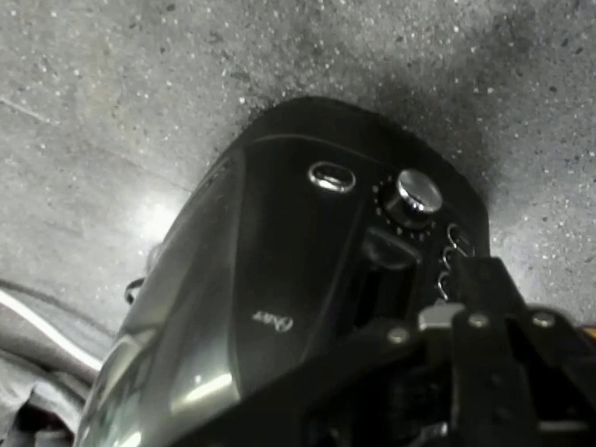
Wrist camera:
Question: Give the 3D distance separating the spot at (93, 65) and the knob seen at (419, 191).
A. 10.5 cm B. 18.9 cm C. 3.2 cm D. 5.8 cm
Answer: B

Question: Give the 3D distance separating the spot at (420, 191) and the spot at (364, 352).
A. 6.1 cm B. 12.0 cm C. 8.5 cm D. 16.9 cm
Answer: D

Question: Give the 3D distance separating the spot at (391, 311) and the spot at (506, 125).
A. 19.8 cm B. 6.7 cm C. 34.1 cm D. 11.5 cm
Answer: D

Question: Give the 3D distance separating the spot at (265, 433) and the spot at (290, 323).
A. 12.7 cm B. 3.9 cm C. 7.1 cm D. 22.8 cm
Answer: A

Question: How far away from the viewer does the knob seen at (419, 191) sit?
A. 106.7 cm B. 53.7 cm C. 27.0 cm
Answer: C

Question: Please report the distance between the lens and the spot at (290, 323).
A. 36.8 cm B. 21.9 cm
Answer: B

